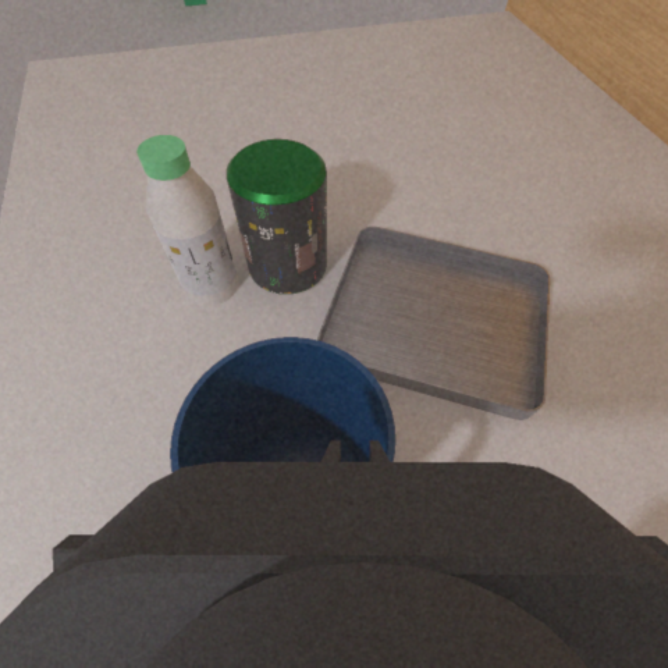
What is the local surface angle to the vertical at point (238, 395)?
approximately 1 degree
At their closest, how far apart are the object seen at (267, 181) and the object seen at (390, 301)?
approximately 2 centimeters
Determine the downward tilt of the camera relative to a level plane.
approximately 58 degrees
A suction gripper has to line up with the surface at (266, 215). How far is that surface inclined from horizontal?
approximately 90 degrees
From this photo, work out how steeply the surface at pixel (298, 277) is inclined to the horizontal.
approximately 90 degrees
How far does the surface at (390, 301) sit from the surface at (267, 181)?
approximately 15 centimeters
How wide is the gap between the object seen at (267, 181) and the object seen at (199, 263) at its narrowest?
approximately 1 centimeter
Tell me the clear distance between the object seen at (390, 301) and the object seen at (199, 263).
approximately 9 centimeters
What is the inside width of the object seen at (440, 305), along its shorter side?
approximately 15 centimeters
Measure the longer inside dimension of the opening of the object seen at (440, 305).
approximately 18 centimeters
